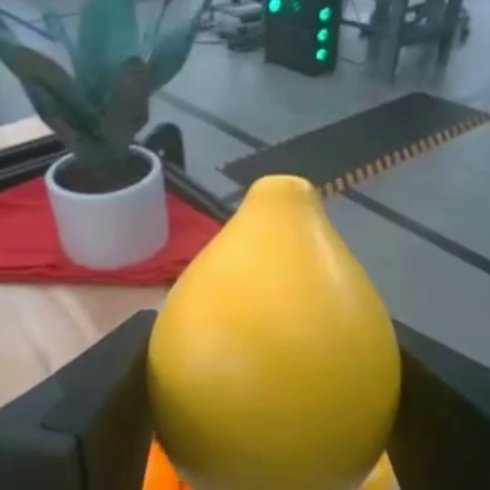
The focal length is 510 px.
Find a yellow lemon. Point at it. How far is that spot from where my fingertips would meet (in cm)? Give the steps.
Where the fingertips would meet: at (261, 345), depth ≈ 10.9 cm
Yellow lemon: at (272, 357), depth ≈ 7.4 cm
Ahead = object depth - fingertip depth = 7.4 - 10.9 = -3.5 cm
Right of the fingertips ≈ -0.2 cm
Down from the fingertips ≈ -0.4 cm
Total distance = √(ahead² + right² + down²) = √((-3.5)² + (-0.2)² + (-0.4)²) = 3.5 cm
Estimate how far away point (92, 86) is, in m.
0.355
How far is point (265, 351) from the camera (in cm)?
7.4
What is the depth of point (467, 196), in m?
2.038
